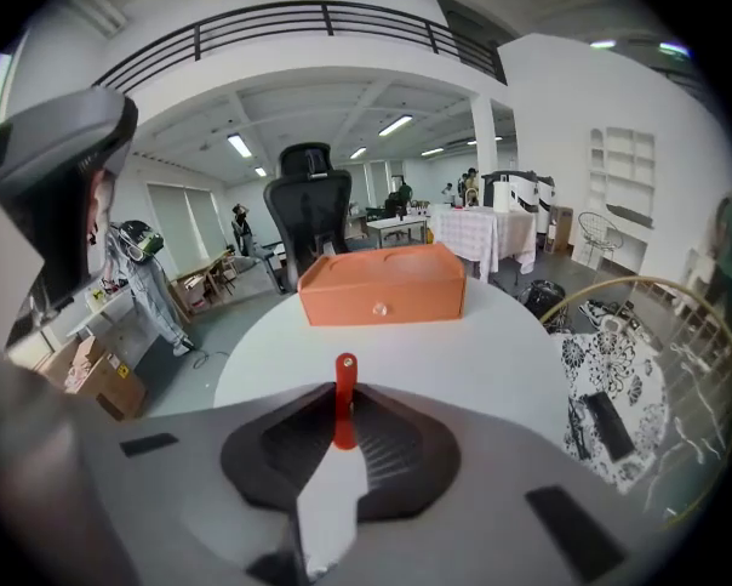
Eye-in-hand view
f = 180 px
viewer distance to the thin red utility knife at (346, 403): 0.10 meters.
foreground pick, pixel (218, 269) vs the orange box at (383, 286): The orange box at (383, 286).
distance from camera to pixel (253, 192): 4.57 meters.
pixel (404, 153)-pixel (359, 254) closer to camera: Pixel (359, 254).
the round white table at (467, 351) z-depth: 0.20 meters.
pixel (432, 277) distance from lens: 0.23 meters.
